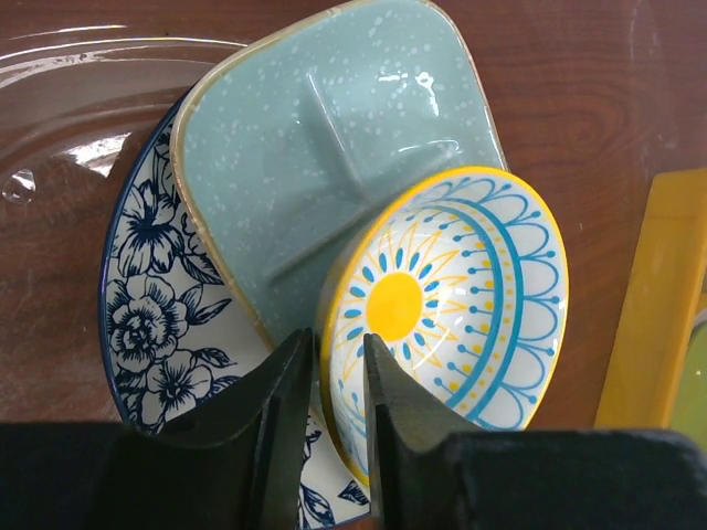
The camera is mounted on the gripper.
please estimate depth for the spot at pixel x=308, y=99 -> 6.2 in
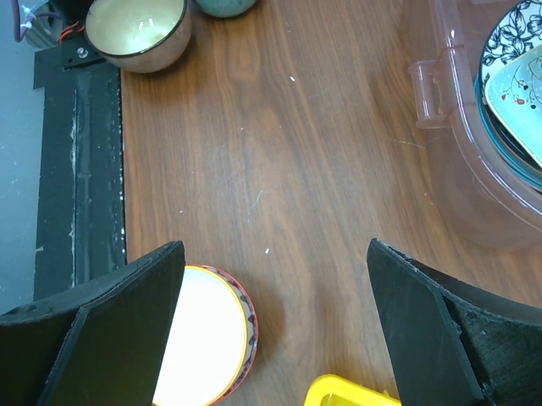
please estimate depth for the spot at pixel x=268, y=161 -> 15.0 in
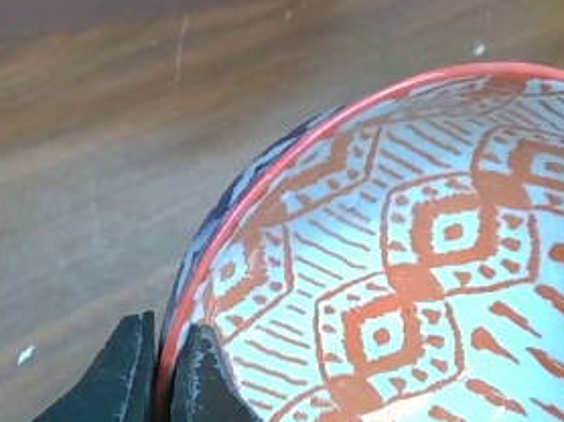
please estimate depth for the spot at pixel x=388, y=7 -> 16.5 in
